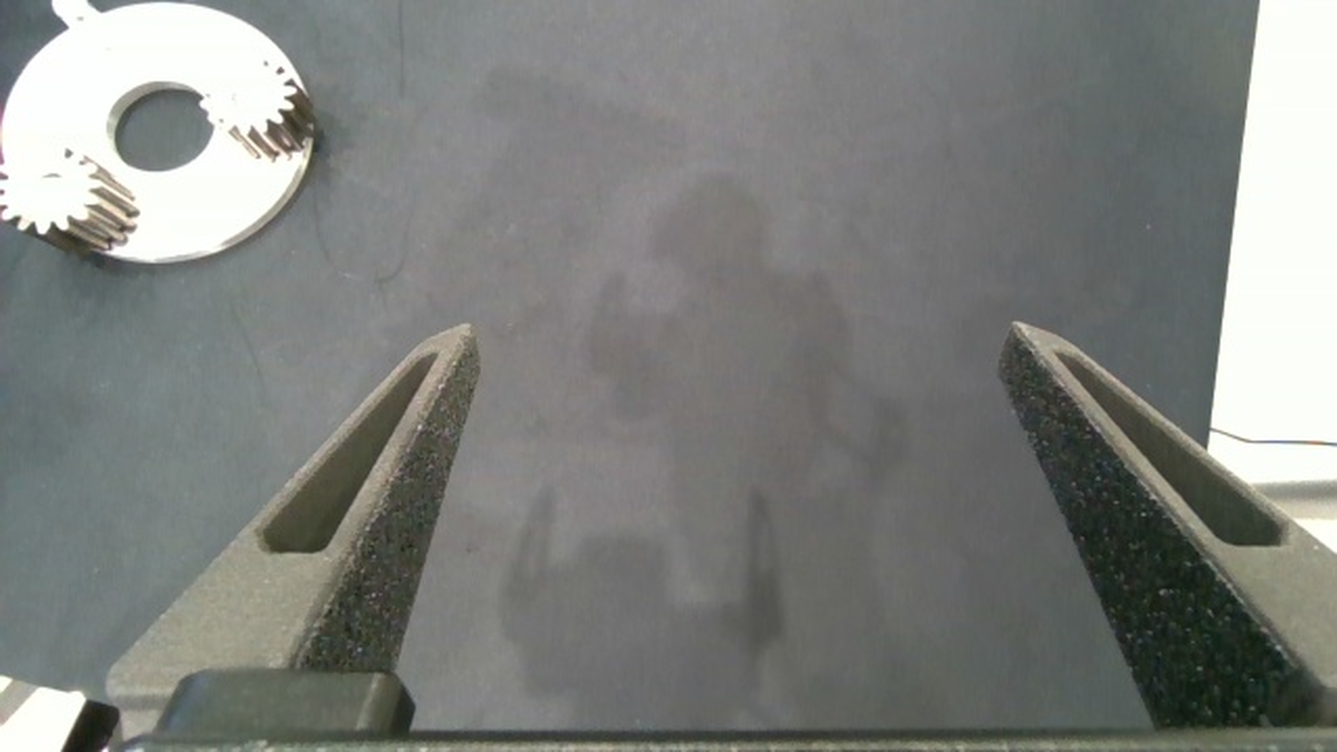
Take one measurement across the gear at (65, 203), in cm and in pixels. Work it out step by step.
Actual span ≈ 4.2 cm
Opposite edges: (53, 242), (81, 157)
Span in the image = √((81 − 53)² + (242 − 157)²) = 89 px
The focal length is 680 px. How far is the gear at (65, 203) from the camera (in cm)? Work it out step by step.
Depth = focal length × actual span ÷ span in the image = 680 × 4.2 ÷ 89 = 32.1 cm
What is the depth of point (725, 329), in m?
0.354
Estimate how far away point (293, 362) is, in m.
0.328
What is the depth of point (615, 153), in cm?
36.7
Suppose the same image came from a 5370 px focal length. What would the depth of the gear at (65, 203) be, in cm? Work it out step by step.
Depth = focal length × actual span ÷ span in the image = 5370 × 4.2 ÷ 89 = 253.4 cm
